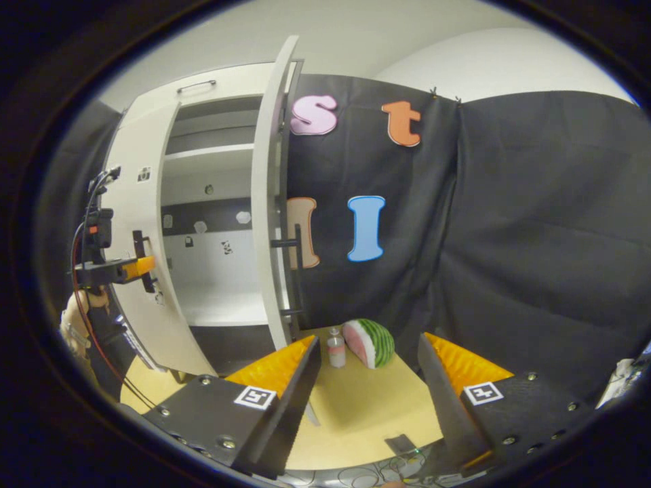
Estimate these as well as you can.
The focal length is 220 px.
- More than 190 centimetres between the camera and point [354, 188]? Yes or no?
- No
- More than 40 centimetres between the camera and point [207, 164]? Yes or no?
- Yes
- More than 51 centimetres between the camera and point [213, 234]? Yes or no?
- Yes
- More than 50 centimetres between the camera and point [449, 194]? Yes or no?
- Yes
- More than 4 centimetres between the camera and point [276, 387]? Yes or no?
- Yes
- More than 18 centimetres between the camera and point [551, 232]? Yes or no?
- Yes
